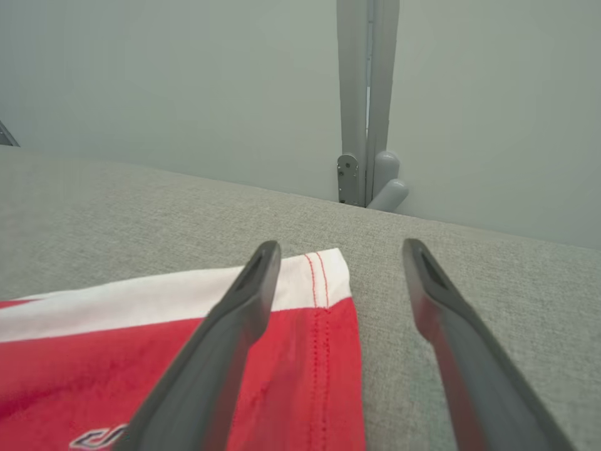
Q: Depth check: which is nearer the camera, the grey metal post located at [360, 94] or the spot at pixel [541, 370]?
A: spot at pixel [541, 370]
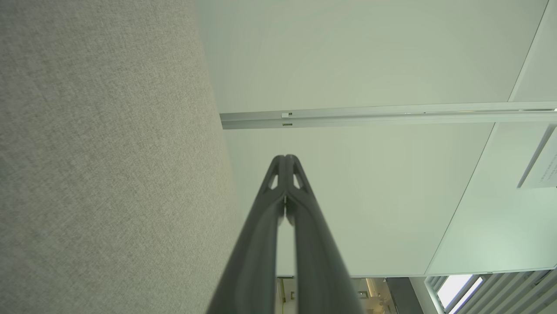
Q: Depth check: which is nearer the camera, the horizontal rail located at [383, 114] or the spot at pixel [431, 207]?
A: horizontal rail located at [383, 114]
